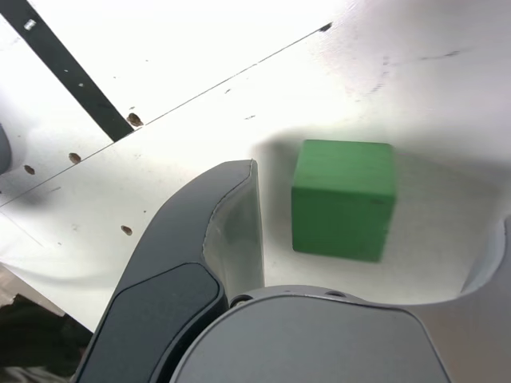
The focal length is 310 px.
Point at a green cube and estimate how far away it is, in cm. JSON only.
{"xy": [343, 199], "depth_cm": 12.2}
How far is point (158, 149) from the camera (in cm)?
18.4
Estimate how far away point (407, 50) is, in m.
0.12
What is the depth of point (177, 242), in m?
0.08
